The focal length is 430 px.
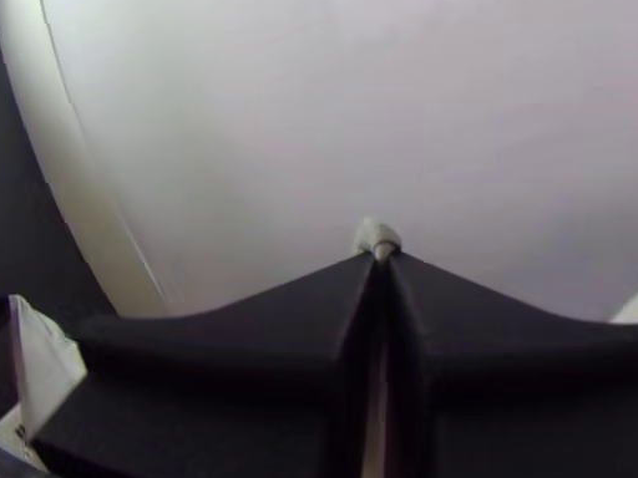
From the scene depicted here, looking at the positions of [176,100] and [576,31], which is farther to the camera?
[176,100]

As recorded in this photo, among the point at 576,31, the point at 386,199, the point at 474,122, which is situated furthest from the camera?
the point at 386,199

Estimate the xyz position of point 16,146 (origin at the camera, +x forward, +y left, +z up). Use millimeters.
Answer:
(1428, 1274, 294)

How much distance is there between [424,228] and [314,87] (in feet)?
1.012

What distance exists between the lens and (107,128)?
42.28 inches

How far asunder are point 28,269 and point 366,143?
60.30 inches

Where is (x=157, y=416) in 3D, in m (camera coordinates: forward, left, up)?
(0.041, 0.018, -0.020)

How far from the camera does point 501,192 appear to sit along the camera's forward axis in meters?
0.628

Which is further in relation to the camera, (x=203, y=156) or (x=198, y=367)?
(x=203, y=156)

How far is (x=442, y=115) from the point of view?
1.995 feet

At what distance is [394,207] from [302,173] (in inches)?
7.33

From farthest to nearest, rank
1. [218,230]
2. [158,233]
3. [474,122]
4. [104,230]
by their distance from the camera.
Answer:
[104,230]
[158,233]
[218,230]
[474,122]

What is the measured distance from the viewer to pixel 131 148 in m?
1.053

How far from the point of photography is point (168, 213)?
1.101 m

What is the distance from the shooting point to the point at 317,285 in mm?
75

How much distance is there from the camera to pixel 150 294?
144.4cm

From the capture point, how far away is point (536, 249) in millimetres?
649

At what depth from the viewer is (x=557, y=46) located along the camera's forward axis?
1.542 feet

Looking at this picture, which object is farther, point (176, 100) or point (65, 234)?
point (65, 234)

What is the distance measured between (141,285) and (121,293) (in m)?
0.239

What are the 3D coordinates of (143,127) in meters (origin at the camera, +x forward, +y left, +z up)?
(0.980, 0.443, 0.255)

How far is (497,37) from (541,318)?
0.577 metres

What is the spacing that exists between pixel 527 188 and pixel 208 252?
0.783m
